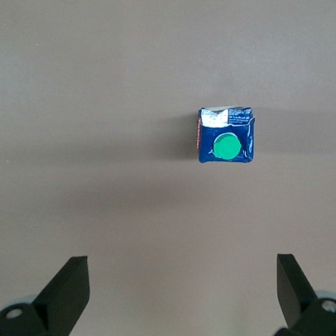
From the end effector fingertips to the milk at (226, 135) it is 243mm.
